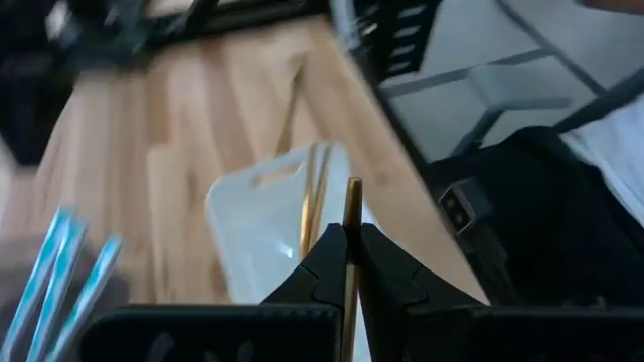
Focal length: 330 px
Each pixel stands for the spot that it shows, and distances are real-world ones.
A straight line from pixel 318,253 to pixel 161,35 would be 55.4 centimeters long.
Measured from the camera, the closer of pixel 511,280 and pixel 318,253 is pixel 318,253.
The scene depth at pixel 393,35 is 61.3 centimeters.
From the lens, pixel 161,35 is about 50.5 centimeters away.
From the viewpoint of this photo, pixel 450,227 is 35.0 centimeters away.
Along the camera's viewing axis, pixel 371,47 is 61.3 centimeters out.
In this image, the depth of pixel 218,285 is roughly 33.1 centimeters.
